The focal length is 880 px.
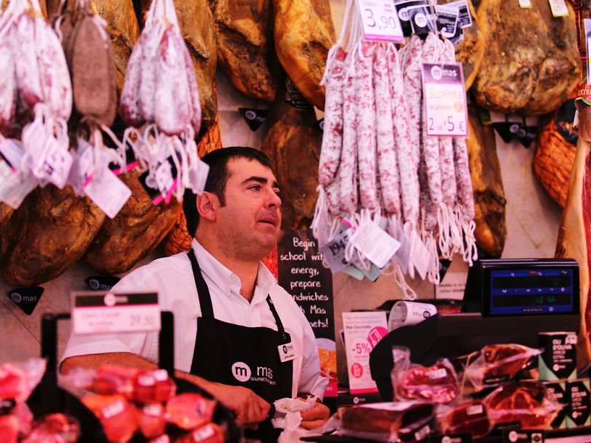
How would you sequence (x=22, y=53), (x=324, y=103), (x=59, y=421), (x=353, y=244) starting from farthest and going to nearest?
(x=324, y=103) > (x=353, y=244) > (x=22, y=53) > (x=59, y=421)

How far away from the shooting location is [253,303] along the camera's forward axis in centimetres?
368

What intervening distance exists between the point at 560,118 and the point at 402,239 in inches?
76.8

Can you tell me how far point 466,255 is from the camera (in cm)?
395

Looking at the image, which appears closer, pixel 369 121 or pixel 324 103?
pixel 369 121

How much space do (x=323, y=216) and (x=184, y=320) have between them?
0.69 meters

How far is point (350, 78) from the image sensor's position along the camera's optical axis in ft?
11.5

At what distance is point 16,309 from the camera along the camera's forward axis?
3805 millimetres

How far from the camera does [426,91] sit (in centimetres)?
356

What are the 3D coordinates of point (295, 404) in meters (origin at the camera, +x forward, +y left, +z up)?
(3.26, 0.00, -0.68)

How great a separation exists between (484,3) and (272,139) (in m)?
1.35

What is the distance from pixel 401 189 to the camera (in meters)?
3.50

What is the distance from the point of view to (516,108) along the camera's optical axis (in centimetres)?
462

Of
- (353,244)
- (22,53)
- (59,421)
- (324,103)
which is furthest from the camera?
(324,103)

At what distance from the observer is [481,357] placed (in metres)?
2.45

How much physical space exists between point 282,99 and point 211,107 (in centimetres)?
65

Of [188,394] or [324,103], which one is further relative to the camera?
[324,103]

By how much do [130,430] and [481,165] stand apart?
3131 millimetres

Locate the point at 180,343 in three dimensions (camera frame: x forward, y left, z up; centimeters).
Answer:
(332, 43, -46)

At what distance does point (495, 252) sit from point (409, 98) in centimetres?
139

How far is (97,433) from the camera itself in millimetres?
1768

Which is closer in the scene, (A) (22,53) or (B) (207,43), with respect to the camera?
(A) (22,53)

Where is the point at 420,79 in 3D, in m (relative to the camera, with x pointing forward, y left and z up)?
(3.63, -0.51, 0.58)
